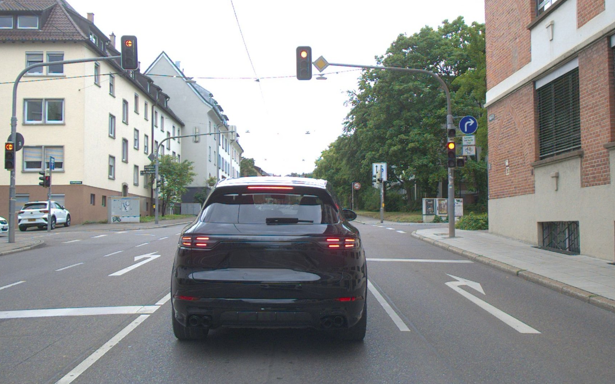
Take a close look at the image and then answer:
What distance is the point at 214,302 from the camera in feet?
17.6

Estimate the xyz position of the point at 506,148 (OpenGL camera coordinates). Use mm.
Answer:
(6288, 1321, -18369)

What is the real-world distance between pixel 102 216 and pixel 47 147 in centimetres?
596

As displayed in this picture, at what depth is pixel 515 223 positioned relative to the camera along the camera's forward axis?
57.6 feet

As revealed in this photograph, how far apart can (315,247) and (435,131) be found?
41.8 meters

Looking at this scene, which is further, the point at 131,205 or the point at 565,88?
the point at 131,205

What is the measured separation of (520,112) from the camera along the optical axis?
17.1 m

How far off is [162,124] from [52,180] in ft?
95.8

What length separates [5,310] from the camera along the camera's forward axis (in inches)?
314

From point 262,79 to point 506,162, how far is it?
13520 millimetres

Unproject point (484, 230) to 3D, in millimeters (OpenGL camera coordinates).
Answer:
(6352, -1330, -20798)

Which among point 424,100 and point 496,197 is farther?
point 424,100

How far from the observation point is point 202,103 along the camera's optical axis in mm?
68515

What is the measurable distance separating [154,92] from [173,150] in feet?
22.1

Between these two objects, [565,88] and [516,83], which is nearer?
[565,88]

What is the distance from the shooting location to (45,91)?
3717 cm

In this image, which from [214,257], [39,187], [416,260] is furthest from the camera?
[39,187]

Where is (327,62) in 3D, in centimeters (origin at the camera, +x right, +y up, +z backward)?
(67, 411, -1944)

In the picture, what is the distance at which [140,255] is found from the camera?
15.0 m

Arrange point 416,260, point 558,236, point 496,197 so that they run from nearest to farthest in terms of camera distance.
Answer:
point 416,260 < point 558,236 < point 496,197

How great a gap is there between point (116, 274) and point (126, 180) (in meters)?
36.5

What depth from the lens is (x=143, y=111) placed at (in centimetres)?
5103

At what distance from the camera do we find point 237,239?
5395 mm
